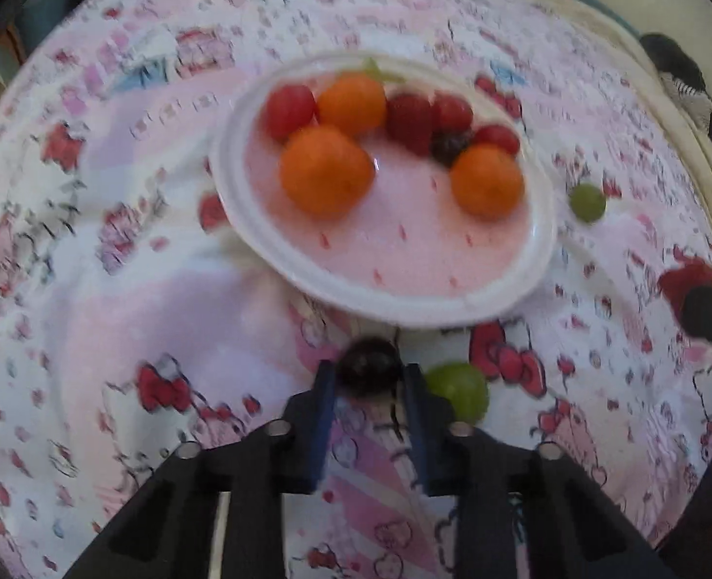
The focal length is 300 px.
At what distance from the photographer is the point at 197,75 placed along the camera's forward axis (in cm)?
14.0

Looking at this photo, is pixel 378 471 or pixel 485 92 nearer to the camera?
pixel 378 471

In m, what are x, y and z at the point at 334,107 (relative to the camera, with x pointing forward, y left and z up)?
(0.139, 0.012, 0.096)

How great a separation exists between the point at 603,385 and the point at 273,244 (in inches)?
7.69

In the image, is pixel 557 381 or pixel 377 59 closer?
pixel 557 381

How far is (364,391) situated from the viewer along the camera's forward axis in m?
0.115

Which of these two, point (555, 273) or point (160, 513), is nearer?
point (160, 513)

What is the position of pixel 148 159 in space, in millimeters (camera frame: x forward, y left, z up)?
(130, 119, 74)

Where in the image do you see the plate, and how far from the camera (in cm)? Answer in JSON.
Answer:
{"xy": [278, 246], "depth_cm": 11.5}

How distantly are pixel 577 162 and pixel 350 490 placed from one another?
0.294 meters

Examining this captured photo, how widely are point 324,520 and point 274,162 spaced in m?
0.168

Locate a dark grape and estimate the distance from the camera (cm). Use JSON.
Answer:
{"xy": [369, 366], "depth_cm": 11.4}

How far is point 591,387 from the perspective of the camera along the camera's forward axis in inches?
5.04

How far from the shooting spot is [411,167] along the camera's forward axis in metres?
0.170

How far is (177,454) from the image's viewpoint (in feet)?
0.203

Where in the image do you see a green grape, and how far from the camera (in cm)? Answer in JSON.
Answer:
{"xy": [458, 390], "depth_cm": 10.9}

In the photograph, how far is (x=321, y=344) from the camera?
0.398 ft

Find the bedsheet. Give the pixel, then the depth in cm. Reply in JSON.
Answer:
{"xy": [121, 286], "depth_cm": 10.3}

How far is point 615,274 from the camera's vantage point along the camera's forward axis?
0.508ft

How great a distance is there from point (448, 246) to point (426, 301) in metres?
0.048

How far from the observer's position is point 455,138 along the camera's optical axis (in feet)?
0.551
